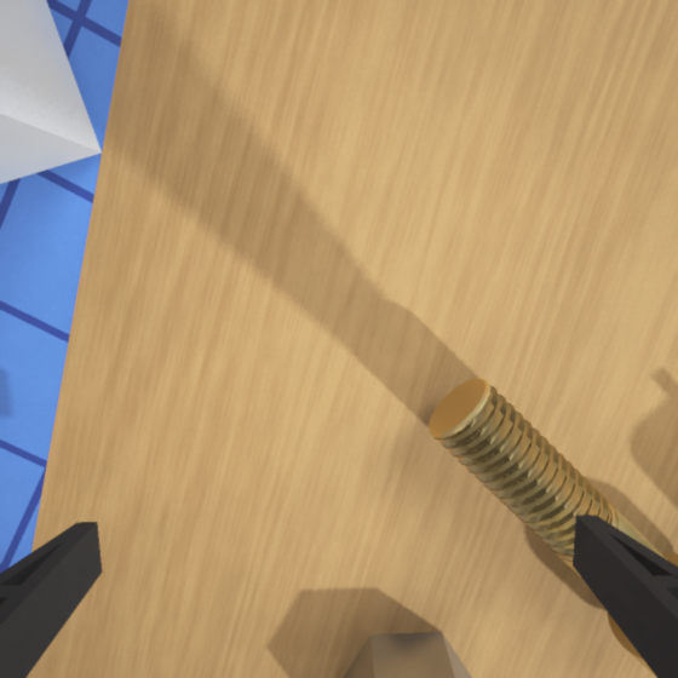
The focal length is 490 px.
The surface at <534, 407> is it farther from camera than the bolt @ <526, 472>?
Yes.
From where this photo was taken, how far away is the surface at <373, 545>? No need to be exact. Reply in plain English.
Roughly 15 centimetres from the viewpoint.
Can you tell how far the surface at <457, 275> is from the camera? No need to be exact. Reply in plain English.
That's 13 centimetres.
